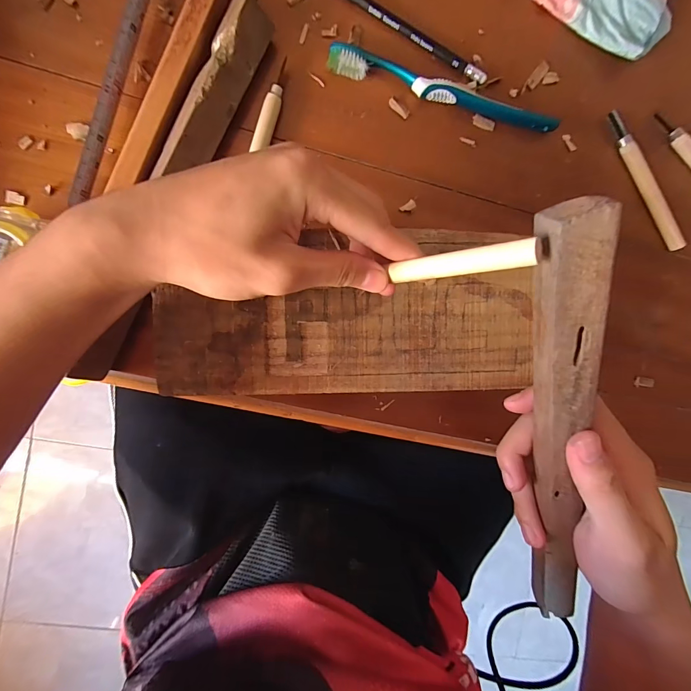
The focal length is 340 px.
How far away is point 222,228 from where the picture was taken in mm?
148

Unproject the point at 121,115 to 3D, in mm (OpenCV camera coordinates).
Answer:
(-162, -166, 248)

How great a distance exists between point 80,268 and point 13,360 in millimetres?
54

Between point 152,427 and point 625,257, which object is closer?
point 625,257

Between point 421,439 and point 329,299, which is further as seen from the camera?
point 421,439

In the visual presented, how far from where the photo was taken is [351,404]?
283 mm

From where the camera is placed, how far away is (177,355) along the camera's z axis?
0.225 meters

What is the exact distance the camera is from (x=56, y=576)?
966 mm

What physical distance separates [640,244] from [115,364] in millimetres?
447

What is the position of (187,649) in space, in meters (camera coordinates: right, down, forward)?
(-0.138, 0.266, 0.301)

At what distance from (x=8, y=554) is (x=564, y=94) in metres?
1.475

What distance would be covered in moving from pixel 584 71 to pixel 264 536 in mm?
512

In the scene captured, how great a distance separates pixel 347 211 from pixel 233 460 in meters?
0.300

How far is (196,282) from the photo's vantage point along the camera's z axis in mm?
159

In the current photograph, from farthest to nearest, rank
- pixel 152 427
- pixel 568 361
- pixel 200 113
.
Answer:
1. pixel 152 427
2. pixel 200 113
3. pixel 568 361

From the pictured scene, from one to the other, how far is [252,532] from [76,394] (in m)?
0.792

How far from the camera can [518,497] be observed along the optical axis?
0.235 m

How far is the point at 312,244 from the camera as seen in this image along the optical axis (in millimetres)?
232

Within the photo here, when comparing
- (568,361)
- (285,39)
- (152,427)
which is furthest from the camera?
(152,427)

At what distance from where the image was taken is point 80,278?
0.465 ft

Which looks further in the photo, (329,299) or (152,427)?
(152,427)

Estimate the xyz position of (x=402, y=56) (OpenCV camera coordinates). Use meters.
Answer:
(0.044, -0.227, 0.270)

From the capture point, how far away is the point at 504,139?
0.926ft
